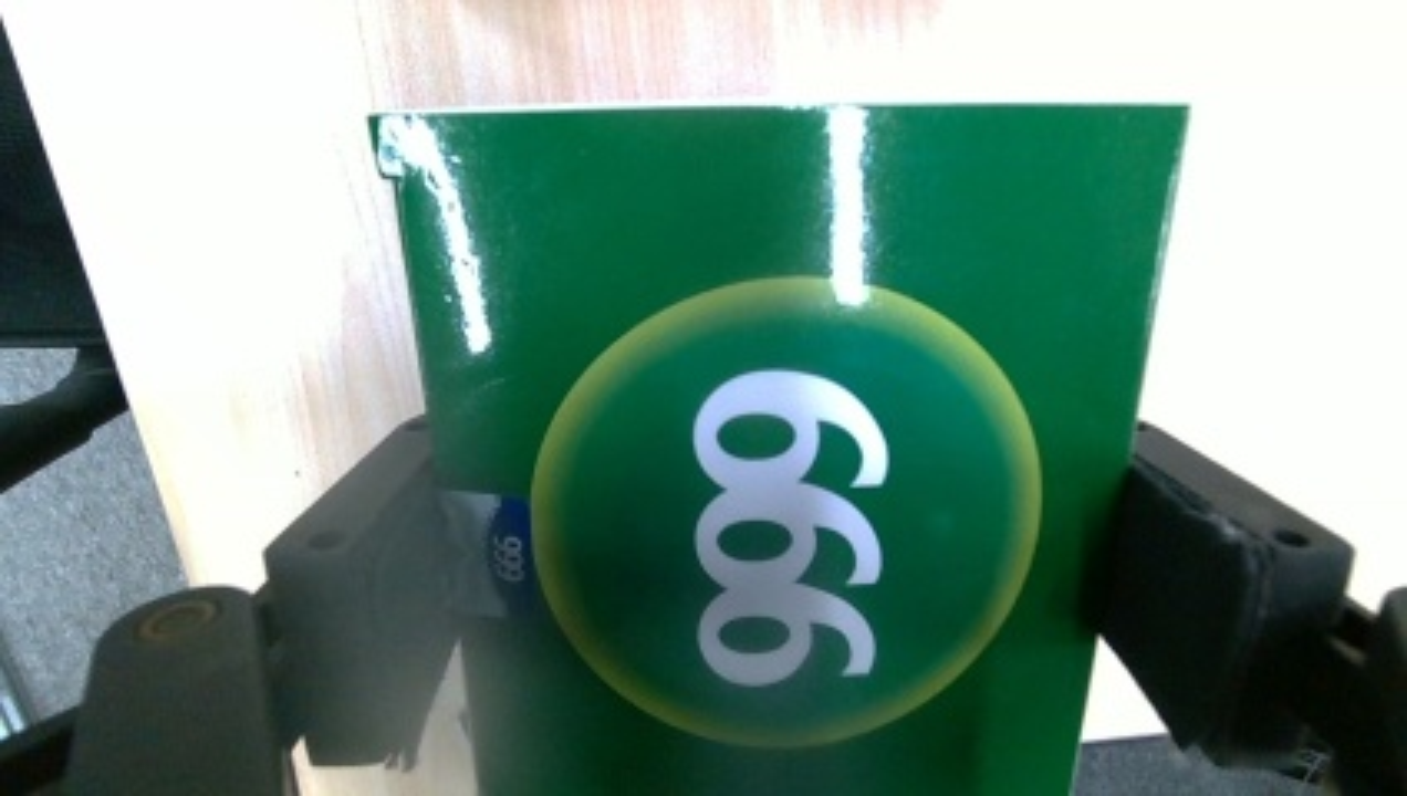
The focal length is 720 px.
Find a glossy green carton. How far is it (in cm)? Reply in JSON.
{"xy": [784, 316], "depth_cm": 7.1}
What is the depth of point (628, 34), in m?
0.17
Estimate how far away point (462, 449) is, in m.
0.08
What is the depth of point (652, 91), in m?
0.18
